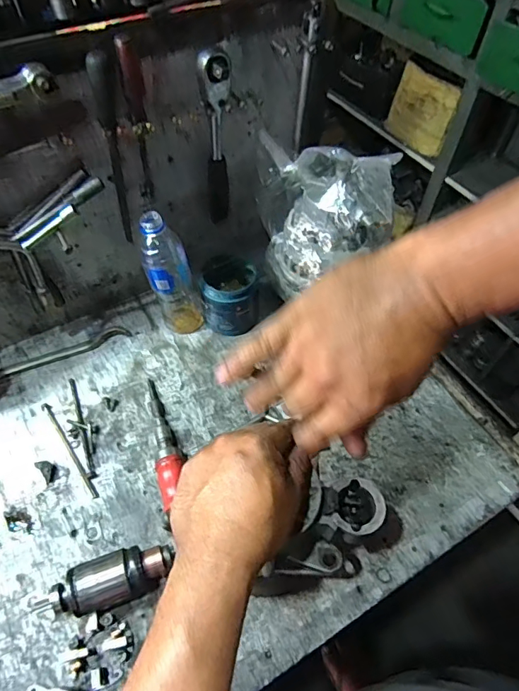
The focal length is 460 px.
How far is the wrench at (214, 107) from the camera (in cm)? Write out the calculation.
Edges: (215, 47), (214, 224)
Real size across the line of sight ≈ 24.7 cm
Apparent size = √((215 − 214)² + (224 − 47)²) = 177 px
Depth = focal length × real size / apparent size = 460 × 24.7 / 177 = 64.2 cm
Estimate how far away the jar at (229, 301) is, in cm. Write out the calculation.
Edges: (229, 255), (229, 336)
Real size across the line of sight ≈ 13.0 cm
Apparent size = 336 − 255 = 81 px
Depth = focal length × real size / apparent size = 460 × 13.0 / 81 = 73.8 cm
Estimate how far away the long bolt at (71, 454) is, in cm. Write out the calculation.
Edges: (44, 403), (97, 498)
Real size across the line of sight ≈ 15.0 cm
Apparent size = √((97 − 44)² + (498 − 403)²) = 109 px
Depth = focal length × real size / apparent size = 460 × 15.0 / 109 = 63.3 cm
